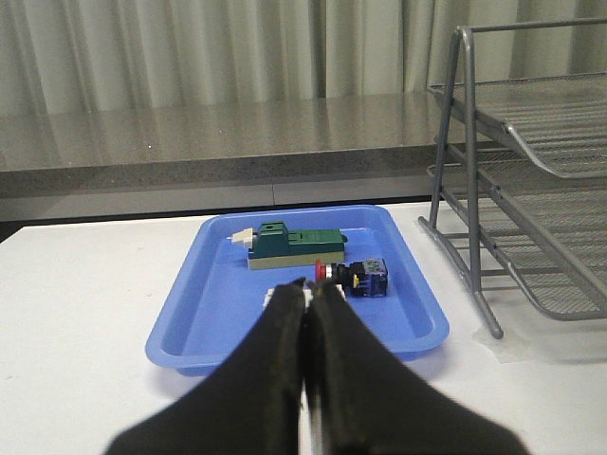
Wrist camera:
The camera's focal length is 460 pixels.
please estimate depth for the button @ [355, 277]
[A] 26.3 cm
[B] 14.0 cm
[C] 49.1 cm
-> C
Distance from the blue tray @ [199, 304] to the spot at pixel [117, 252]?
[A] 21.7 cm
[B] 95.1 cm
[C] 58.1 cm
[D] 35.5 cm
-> A
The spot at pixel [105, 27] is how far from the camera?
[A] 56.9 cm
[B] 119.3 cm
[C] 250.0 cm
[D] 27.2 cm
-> B
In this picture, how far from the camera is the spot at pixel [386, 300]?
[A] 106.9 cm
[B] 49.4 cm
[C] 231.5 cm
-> B
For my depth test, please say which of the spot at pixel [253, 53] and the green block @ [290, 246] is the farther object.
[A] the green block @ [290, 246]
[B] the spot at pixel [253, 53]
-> B
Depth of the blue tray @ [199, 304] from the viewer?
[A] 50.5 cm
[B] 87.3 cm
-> A
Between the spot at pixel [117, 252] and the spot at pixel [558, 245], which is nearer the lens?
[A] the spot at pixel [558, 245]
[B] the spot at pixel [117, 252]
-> A
